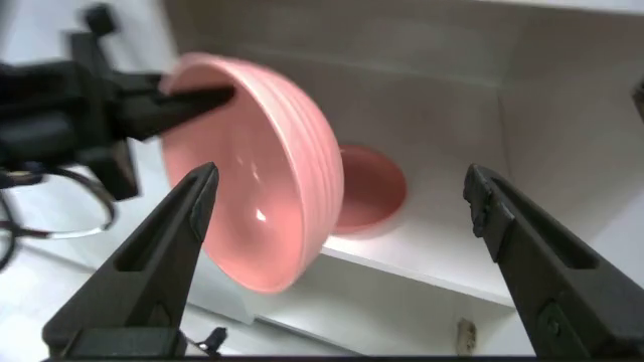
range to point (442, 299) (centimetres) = 61
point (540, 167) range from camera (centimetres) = 38
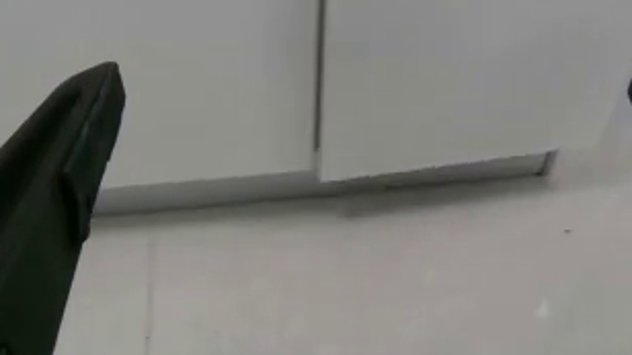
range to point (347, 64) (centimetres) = 71
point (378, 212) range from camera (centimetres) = 91
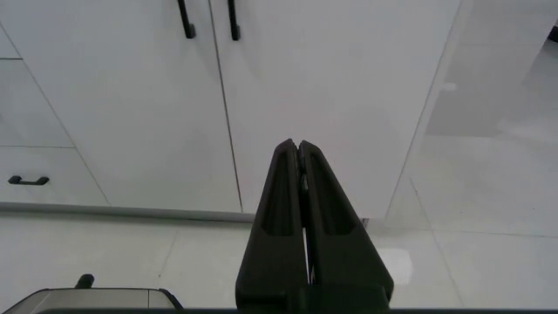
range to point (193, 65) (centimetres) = 52
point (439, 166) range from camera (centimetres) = 102
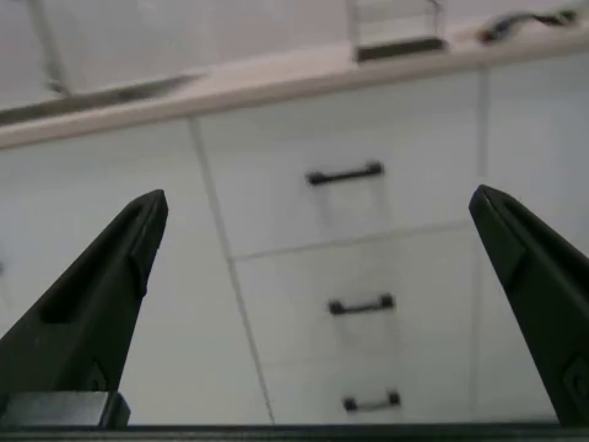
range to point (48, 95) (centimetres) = 105
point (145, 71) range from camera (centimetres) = 102
